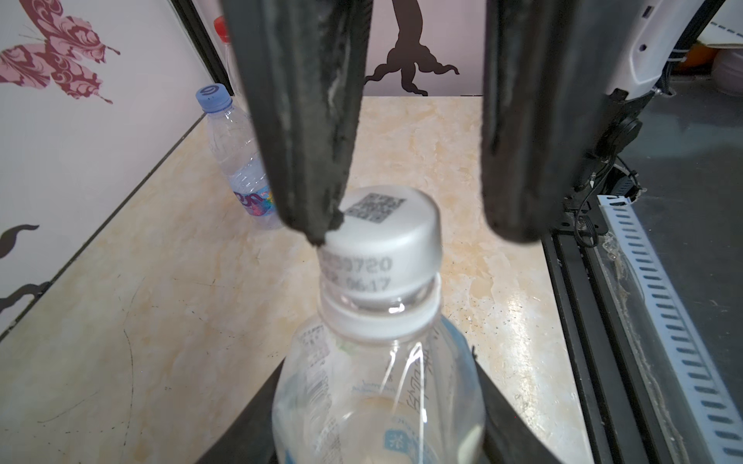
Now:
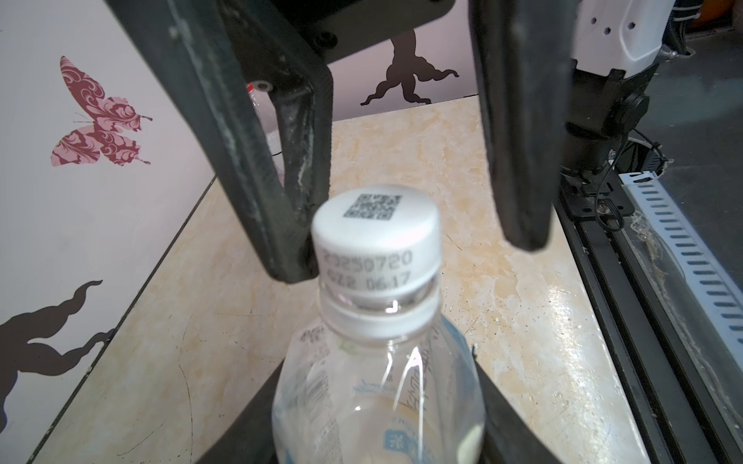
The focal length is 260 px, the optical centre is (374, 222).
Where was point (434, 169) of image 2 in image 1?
[424, 161]
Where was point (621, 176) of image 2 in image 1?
[599, 197]
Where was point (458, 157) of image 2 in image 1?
[449, 154]
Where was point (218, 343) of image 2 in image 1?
[173, 310]
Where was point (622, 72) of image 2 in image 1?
[625, 93]
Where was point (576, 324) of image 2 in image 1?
[543, 331]
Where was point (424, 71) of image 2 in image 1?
[426, 62]
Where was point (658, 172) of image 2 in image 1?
[632, 198]
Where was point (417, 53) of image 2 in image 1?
[421, 42]
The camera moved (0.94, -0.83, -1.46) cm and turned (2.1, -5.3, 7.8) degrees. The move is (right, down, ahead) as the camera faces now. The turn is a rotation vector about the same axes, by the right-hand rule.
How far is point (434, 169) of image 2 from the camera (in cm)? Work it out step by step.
Same point in image 1: (424, 161)
Lens distortion: small
Without the rotation = (424, 161) rotated by (-2.1, 5.3, -7.8) degrees = (441, 162)
Shift in x = 441 - 434 = 7 px, too small to triangulate
Depth by eye ≈ 47.8 cm
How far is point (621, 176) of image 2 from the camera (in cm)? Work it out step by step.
Same point in image 1: (599, 197)
Lens distortion: small
Without the rotation = (599, 197) rotated by (-2.1, 5.3, -7.8) degrees = (638, 170)
Shift in x = 638 - 621 = 17 px
Pixels from centre = 638 - 374 = 264 px
Depth = (focal length × move right - pixels from centre × move ahead) / shift = (260 × 0.94 - 264 × (-1.46)) / 17 = (244.4 - (-385.44)) / 17 = 629.84 / 17 = 37.0 cm
